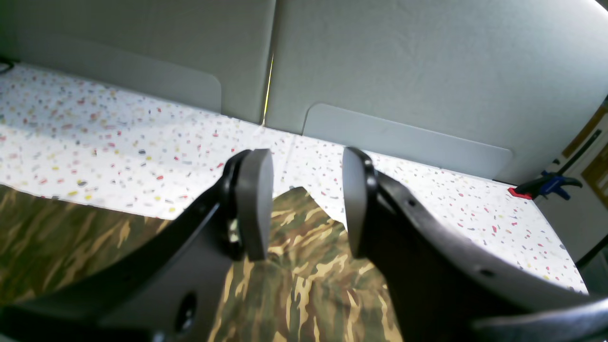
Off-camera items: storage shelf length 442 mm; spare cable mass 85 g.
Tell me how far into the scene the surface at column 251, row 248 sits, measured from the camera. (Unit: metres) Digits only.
0.093
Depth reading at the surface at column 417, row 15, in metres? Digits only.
0.519
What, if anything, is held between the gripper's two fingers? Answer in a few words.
Nothing, it's empty
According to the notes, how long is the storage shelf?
The storage shelf is 442 mm long.
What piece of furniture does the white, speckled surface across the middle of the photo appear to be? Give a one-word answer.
Table
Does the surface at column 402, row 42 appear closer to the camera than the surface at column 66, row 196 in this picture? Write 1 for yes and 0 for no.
0
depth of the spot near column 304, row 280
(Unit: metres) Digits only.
0.406
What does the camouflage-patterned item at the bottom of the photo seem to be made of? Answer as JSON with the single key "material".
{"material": "fabric"}
